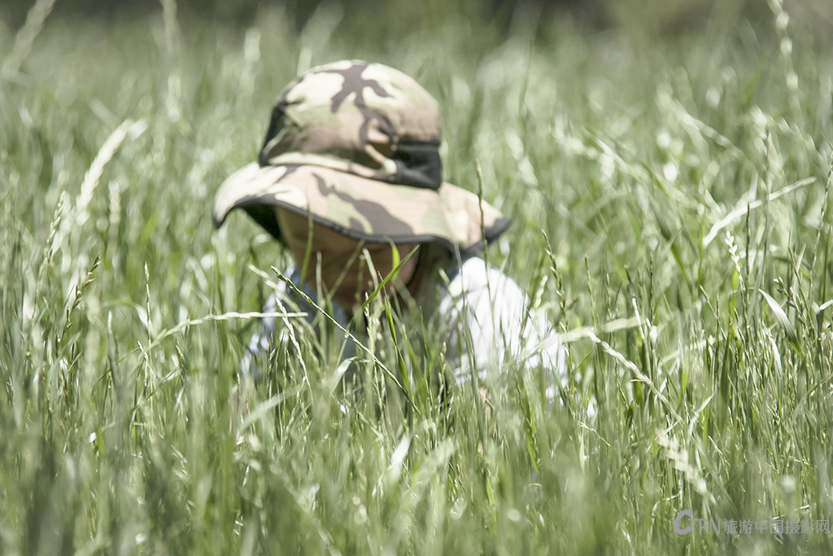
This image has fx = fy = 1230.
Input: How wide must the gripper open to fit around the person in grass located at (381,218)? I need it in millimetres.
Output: About 281 millimetres across.
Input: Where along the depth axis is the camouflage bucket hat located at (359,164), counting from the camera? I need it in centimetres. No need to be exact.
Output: Roughly 127 centimetres from the viewpoint.
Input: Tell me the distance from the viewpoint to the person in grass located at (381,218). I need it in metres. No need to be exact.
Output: It's about 1.22 metres away.
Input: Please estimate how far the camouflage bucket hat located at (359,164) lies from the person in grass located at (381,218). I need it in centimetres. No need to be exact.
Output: That's roughly 8 centimetres.
